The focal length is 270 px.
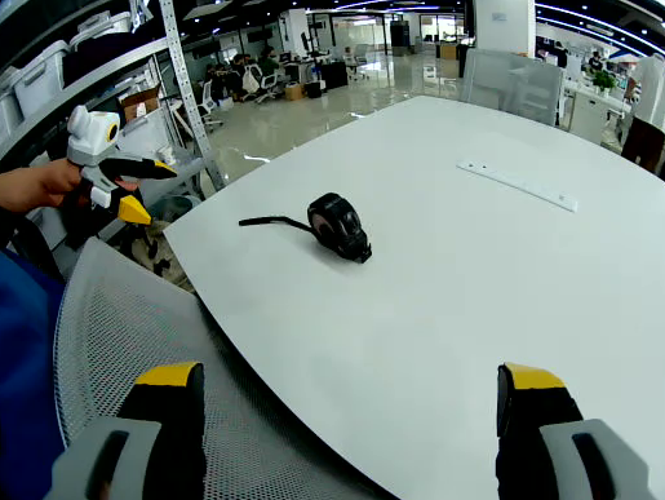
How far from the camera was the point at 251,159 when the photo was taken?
2678mm

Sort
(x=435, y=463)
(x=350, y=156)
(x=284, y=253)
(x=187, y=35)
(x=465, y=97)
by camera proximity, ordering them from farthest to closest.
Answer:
(x=187, y=35), (x=465, y=97), (x=350, y=156), (x=284, y=253), (x=435, y=463)

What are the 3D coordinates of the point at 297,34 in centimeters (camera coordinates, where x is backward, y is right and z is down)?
(-465.3, -82.4, -474.4)

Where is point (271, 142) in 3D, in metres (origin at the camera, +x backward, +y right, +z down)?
(-2.911, -0.701, -1.216)

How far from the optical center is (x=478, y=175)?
532mm

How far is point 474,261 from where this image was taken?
1.210 feet

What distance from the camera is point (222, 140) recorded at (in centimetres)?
339.8

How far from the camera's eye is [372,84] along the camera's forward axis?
13.980 ft

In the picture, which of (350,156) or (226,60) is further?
(226,60)

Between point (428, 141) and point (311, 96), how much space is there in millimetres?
4239

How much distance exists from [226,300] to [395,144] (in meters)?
0.579

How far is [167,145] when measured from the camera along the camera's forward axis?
1.075 meters

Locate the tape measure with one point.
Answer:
(338,226)

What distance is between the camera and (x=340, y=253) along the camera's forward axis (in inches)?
16.30

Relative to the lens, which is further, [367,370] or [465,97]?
[465,97]

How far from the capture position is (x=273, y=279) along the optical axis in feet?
1.346

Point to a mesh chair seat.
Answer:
[178,350]

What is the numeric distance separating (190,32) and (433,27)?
18.333ft

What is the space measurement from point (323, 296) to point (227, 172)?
257.1cm
